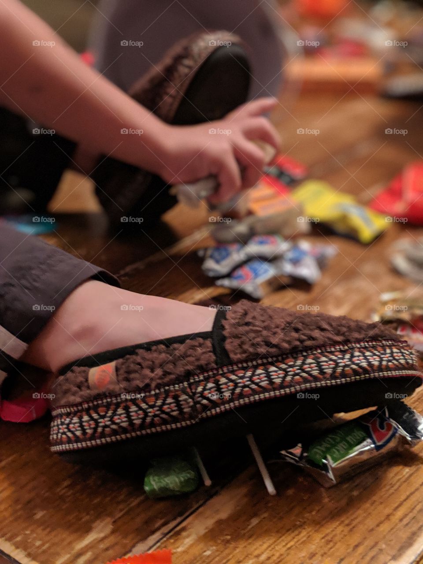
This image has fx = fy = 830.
The breadth of the white lollipop stick at x=261, y=465 is about 0.4 cm.
The breadth of the green candy wrapper at x=170, y=477 is about 2.2 cm.
